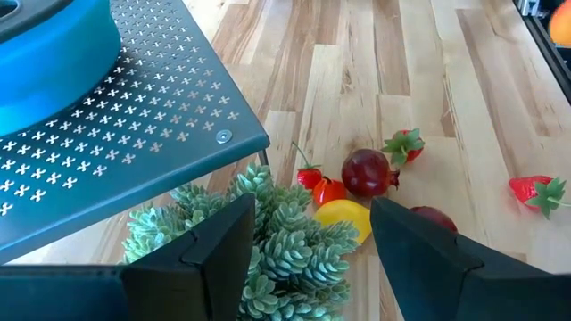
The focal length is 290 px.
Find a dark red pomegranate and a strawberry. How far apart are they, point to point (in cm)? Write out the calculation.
Dark red pomegranate: at (368, 176), depth ≈ 27.3 cm
Strawberry: at (405, 145), depth ≈ 30.5 cm
Difference in the image plane ≈ 5.8 cm
Depth difference = 30.5 − 27.3 = 3.2 cm
Distance = √(difference in the image plane² + depth difference²) = √(5.8² + 3.2²) = 6.6 cm
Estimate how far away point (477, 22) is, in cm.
48.9
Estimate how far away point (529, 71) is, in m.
0.409
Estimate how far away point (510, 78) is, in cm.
40.2
